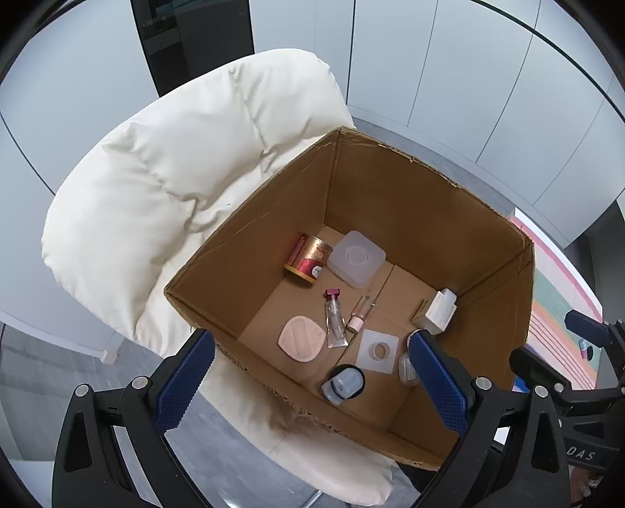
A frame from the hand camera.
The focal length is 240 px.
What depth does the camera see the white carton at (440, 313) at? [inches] 13.4 in
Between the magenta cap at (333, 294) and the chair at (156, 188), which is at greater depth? the magenta cap
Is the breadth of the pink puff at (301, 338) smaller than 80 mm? yep
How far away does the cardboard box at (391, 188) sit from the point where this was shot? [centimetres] 30.9 cm
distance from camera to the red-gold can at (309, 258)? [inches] 14.6 in
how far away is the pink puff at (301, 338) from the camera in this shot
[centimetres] 35.8 cm
